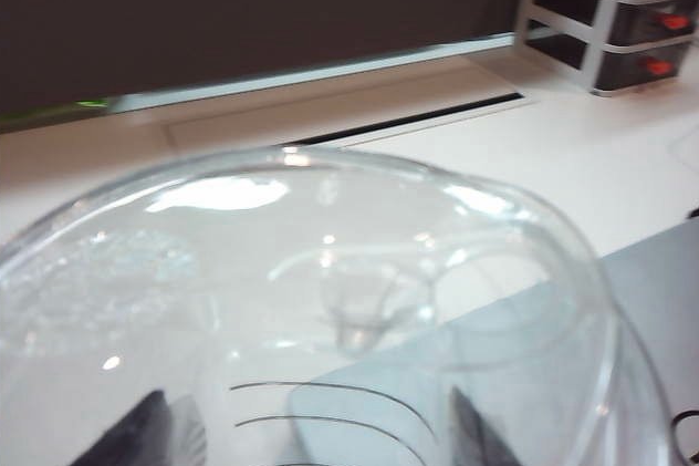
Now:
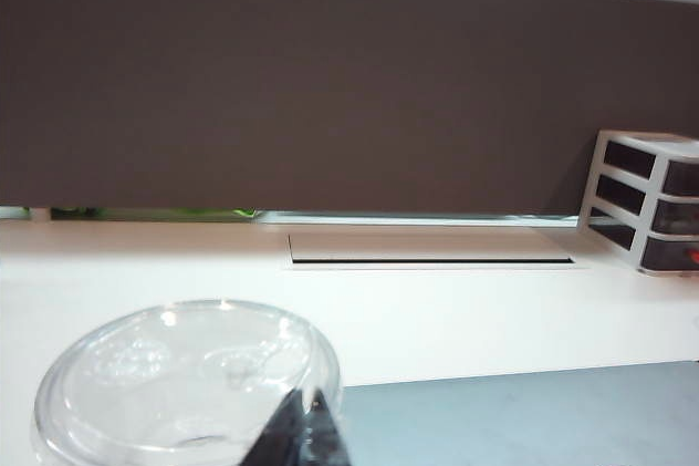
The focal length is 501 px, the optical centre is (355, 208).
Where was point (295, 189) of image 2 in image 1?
[157, 58]
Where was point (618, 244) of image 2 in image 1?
[564, 62]
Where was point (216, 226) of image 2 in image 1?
[56, 131]
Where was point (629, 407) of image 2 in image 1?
[660, 302]
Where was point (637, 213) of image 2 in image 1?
[589, 22]
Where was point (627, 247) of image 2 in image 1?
[576, 65]
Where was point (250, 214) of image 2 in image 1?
[100, 103]
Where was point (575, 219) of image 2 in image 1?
[508, 36]
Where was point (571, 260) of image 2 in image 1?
[518, 94]
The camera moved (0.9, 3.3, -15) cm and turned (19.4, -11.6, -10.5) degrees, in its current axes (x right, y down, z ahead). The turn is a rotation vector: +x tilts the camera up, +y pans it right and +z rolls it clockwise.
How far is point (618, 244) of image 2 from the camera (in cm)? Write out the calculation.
Same point in image 1: (564, 62)
Lens distortion: small
Corrected for the turn = (564, 62) rotated by (-19.4, 11.6, 10.5) degrees = (698, 282)
Shift in x = 698 - 618 = 80 px
Pixels from centre = 698 - 355 = 343 px
Depth = (focal length * move right - pixels from centre * move ahead) / shift = (501 * 0.9 - 343 * (-15)) / 80 = (450.9 - (-5145)) / 80 = 5595.9 / 80 = 69.9 cm
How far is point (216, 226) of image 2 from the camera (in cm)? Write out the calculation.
Same point in image 1: (56, 131)
Lens distortion: small
Corrected for the turn = (56, 131) rotated by (-19.4, 11.6, 10.5) degrees = (184, 261)
Shift in y = 261 - 226 = 35 px
Pixels from centre = 261 - 208 = 53 px
Depth = (focal length * move down - pixels from centre * move ahead) / shift = (501 * 3.3 - 53 * (-15)) / 35 = (1653.3 - (-795)) / 35 = 2448.3 / 35 = 70.0 cm
